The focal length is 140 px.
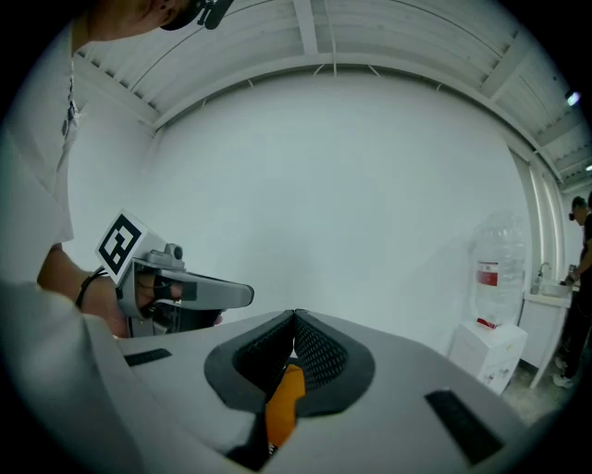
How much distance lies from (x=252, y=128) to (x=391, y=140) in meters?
0.948

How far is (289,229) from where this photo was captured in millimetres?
710

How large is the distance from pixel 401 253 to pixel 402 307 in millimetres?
282

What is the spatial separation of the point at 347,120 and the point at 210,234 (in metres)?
1.151

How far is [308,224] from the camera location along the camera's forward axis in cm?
69.4

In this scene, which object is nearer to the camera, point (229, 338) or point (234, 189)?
point (229, 338)

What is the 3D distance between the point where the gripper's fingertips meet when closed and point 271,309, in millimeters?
666

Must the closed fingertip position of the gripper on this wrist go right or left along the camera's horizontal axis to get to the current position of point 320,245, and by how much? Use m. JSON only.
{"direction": "right", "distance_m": 0.131}

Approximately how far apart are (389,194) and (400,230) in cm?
19.7

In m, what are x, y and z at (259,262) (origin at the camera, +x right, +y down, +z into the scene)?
(-0.190, 0.111, 0.722)

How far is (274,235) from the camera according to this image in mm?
721

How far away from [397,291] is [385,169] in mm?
647

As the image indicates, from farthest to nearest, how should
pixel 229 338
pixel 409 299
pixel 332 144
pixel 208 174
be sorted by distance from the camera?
1. pixel 208 174
2. pixel 332 144
3. pixel 409 299
4. pixel 229 338

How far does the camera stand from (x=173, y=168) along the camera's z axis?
98.7 centimetres

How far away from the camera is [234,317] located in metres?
0.723

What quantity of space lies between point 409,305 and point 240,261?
0.933 metres

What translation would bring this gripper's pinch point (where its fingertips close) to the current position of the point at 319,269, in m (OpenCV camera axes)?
(0.125, 0.085, 0.557)

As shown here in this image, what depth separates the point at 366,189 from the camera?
65.5 cm

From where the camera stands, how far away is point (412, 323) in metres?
0.547

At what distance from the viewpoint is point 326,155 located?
2.334 feet

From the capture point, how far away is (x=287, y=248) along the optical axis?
70.2 cm

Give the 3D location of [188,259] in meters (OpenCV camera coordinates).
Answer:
(-0.743, 0.126, 0.827)

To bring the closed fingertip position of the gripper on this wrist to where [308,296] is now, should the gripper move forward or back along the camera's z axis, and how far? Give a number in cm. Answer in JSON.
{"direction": "forward", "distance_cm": 55.3}

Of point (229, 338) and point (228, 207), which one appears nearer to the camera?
point (229, 338)

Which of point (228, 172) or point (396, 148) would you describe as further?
point (228, 172)

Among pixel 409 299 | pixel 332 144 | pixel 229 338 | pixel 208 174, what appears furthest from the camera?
pixel 208 174

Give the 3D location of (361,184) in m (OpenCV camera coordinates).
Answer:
(0.347, -0.298, 0.662)
